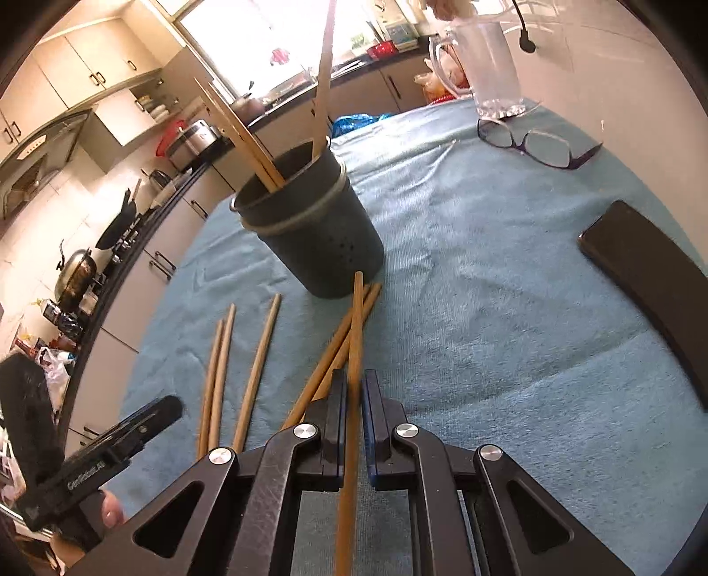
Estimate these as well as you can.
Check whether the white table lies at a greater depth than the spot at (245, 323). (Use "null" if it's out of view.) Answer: null
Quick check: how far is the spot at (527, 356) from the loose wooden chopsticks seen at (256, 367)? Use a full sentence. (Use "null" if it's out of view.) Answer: A string stretched from the spot at (527, 356) to the loose wooden chopsticks seen at (256, 367) would measure 18.9 centimetres.
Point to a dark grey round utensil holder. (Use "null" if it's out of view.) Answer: (319, 239)
